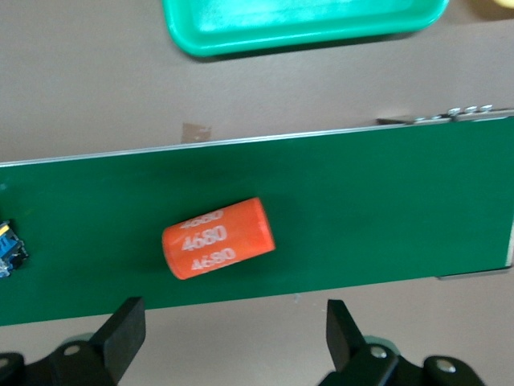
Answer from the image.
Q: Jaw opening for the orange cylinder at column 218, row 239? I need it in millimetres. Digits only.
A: 45
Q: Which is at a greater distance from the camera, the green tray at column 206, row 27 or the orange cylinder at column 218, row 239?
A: green tray
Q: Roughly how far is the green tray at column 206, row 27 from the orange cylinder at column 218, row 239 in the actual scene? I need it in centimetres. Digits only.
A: 19.7
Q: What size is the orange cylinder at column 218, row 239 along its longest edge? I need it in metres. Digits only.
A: 0.085
